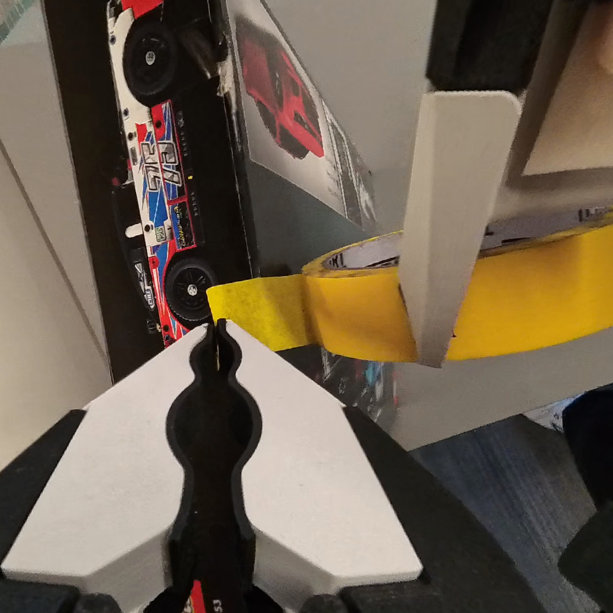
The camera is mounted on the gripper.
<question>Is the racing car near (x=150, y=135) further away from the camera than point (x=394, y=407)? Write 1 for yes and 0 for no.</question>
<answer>0</answer>
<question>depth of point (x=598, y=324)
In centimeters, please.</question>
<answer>approximately 12.3 cm</answer>
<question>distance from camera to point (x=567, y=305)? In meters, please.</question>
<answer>approximately 0.119 m</answer>
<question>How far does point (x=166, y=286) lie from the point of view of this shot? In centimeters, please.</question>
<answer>approximately 15.4 cm</answer>
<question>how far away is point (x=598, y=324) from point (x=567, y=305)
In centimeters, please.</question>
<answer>approximately 1.1 cm</answer>
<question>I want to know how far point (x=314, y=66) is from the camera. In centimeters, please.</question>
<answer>approximately 52.8 cm</answer>
